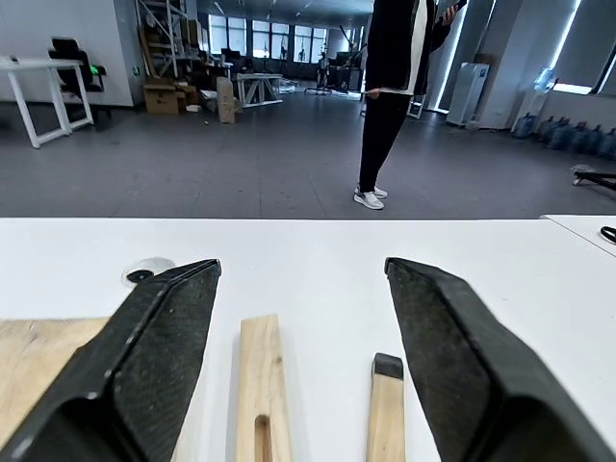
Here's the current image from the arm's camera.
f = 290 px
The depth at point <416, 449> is 21cm.
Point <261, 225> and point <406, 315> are 39cm apart.
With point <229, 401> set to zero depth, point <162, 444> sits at -16cm.
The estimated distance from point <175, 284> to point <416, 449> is 22cm.
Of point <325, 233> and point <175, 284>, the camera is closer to point <175, 284>.
